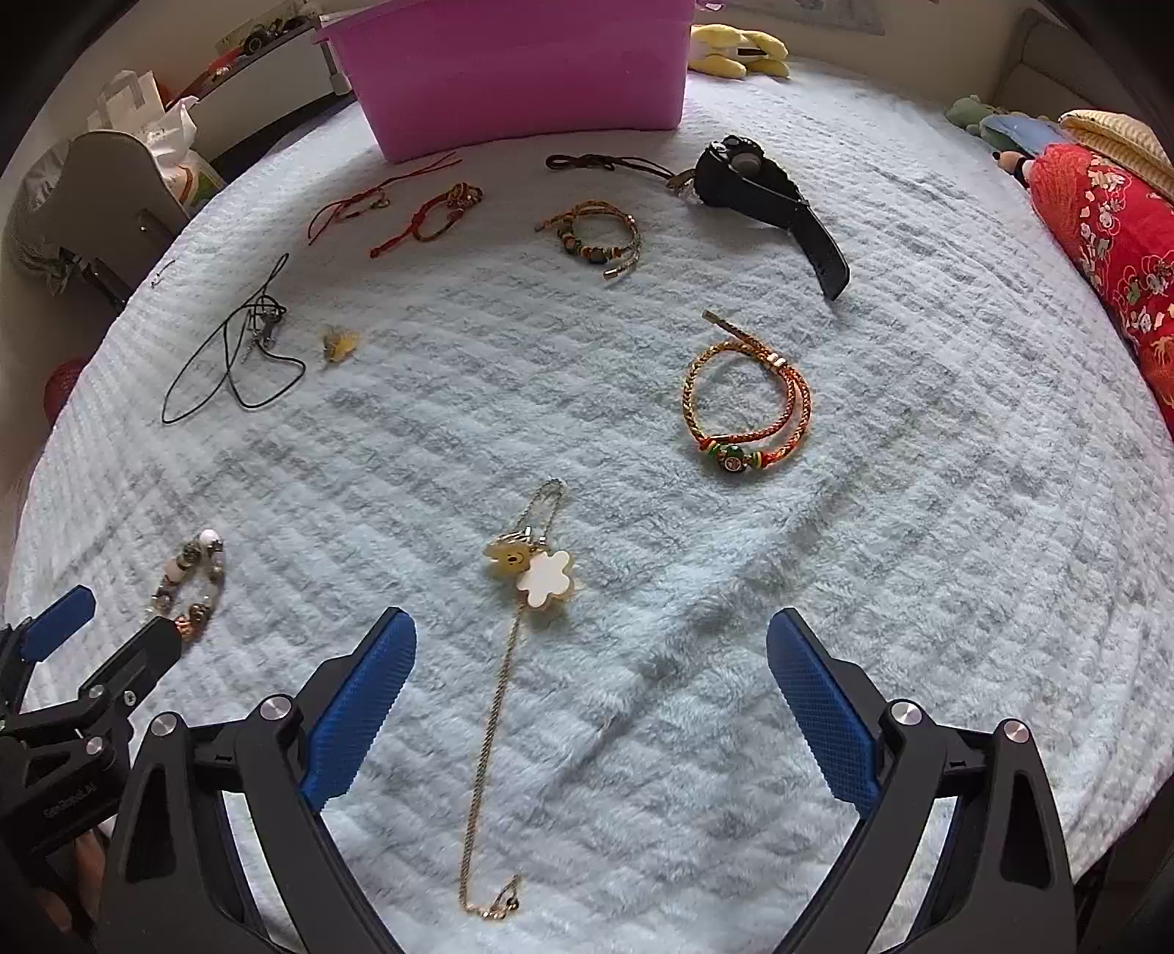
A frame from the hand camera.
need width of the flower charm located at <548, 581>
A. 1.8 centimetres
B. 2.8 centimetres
A
